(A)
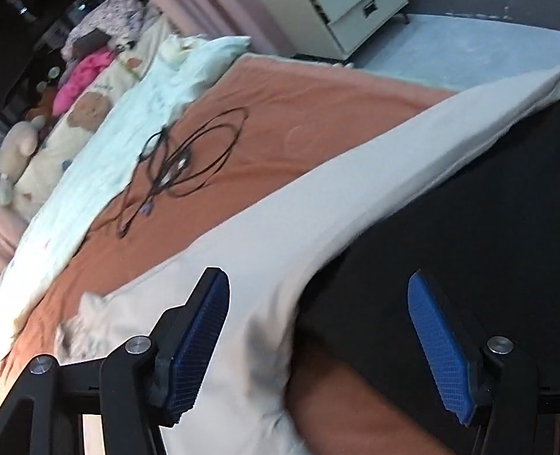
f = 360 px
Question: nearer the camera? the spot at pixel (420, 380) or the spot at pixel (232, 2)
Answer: the spot at pixel (420, 380)

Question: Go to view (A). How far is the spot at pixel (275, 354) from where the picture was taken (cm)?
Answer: 24 cm

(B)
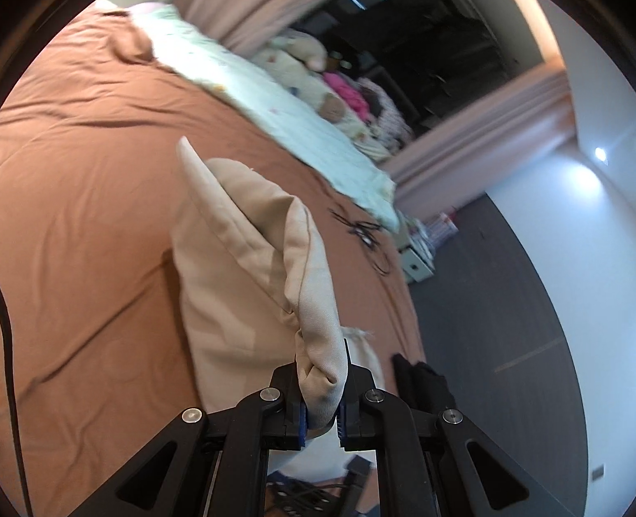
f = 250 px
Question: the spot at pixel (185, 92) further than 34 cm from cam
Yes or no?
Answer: yes

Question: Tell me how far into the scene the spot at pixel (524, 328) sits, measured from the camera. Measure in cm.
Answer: 113 cm

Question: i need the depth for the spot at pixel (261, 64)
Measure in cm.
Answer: 107 cm

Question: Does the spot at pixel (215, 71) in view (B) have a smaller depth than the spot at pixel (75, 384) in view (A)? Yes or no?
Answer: no

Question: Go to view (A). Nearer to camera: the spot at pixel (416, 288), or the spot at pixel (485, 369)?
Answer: the spot at pixel (485, 369)

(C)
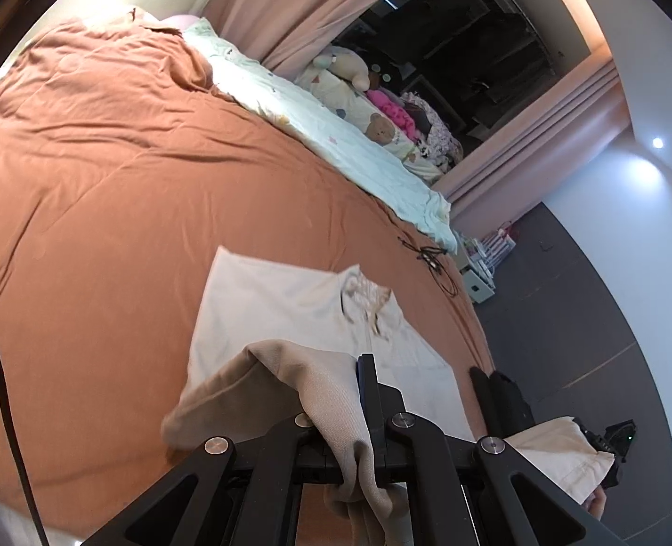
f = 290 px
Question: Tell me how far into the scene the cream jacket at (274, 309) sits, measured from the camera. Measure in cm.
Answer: 44 cm

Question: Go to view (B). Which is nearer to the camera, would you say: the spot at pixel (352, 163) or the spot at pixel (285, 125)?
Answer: the spot at pixel (285, 125)

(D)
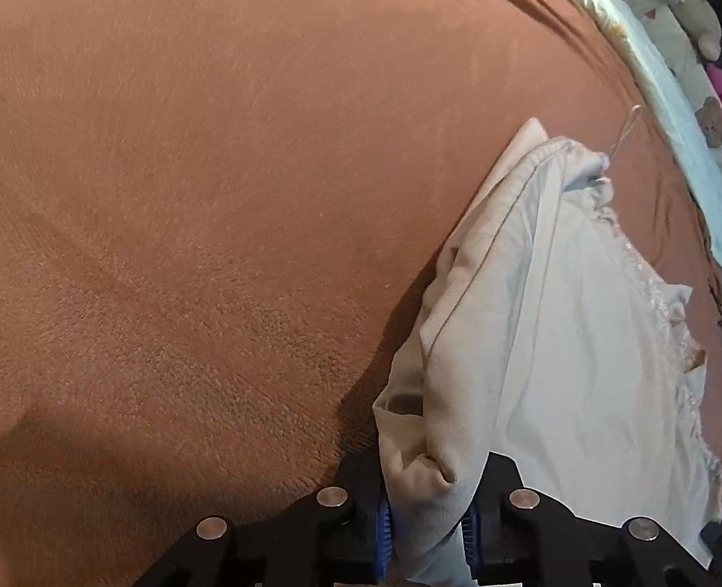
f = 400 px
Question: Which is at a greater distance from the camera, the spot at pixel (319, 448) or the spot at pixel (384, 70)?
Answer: the spot at pixel (384, 70)

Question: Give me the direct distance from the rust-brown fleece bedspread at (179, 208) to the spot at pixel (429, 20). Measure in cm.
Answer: 23 cm

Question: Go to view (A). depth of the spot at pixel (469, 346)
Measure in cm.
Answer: 7 cm

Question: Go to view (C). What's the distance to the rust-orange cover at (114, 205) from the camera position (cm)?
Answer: 33 cm

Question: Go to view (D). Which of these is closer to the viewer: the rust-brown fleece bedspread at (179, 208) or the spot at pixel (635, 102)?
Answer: the rust-brown fleece bedspread at (179, 208)

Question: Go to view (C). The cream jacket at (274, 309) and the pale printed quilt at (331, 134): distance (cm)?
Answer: 87 cm

